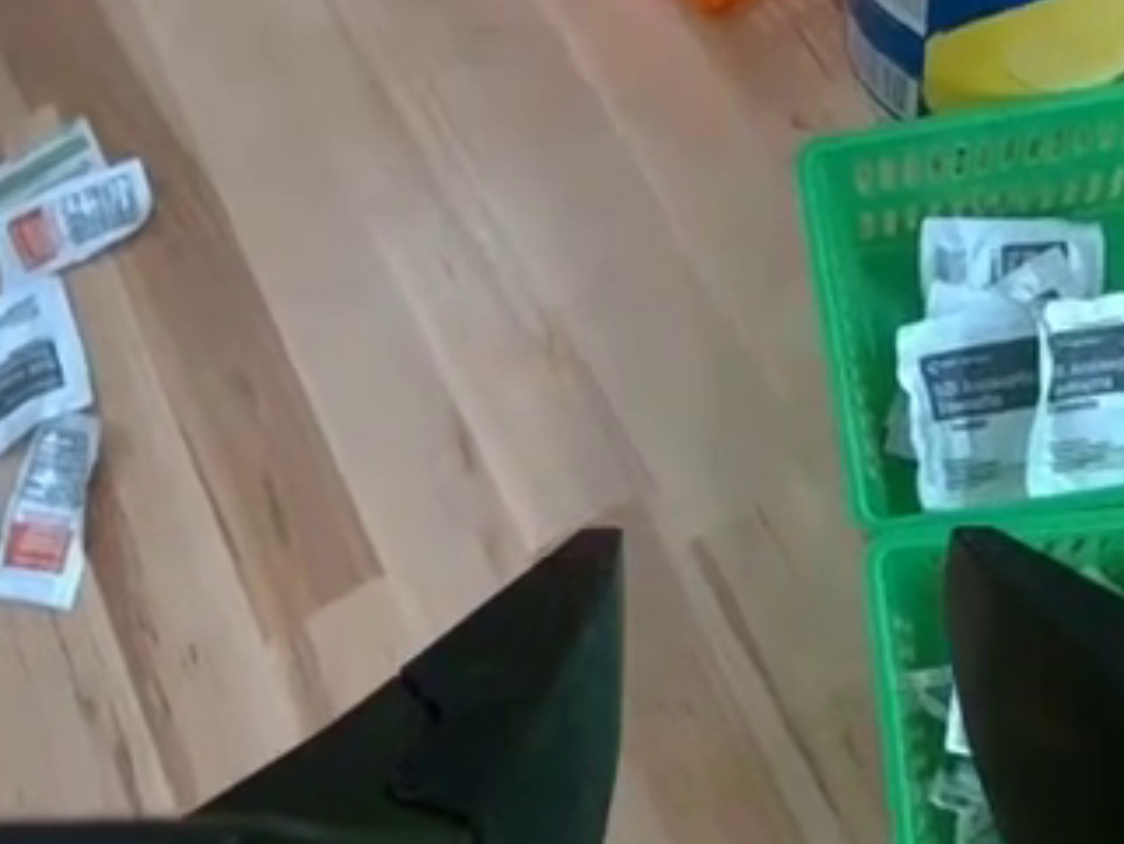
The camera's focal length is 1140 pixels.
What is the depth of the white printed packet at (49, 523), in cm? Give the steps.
Physical size ≈ 6.3 cm
Edge pixels: (28, 600), (80, 414)
Apparent size = √((80 − 28)² + (600 − 414)²) = 193 px
Depth = focal length × physical size / apparent size = 1140 × 6.3 / 193 = 37.2 cm
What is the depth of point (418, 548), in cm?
35.7
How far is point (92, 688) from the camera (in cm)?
35.8
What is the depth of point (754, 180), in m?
0.38
